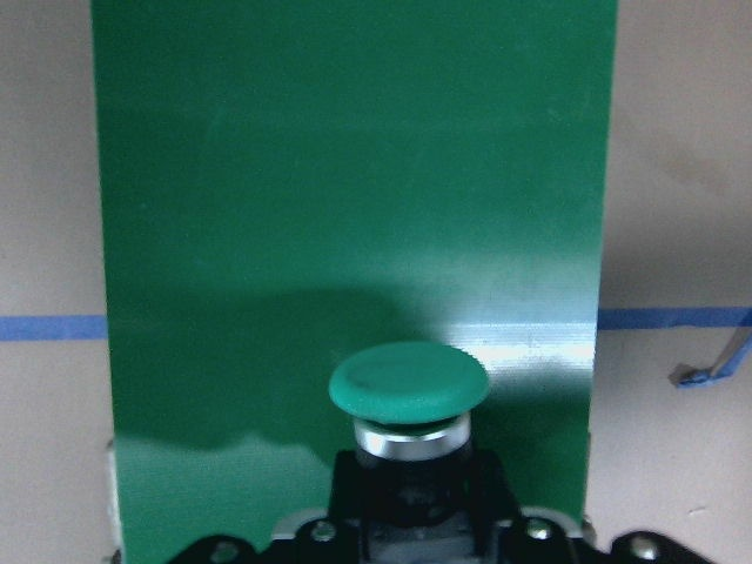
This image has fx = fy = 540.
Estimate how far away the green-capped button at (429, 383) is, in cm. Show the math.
Actual span ≈ 4.1 cm
Opposite edges: (330, 383), (488, 383)
Span in pixels = 488 - 330 = 158 px
Depth = focal length × actual span / span in pixels = 540 × 4.1 / 158 = 14.0 cm
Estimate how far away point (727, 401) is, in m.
0.276
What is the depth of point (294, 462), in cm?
16.6
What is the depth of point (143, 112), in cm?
14.5
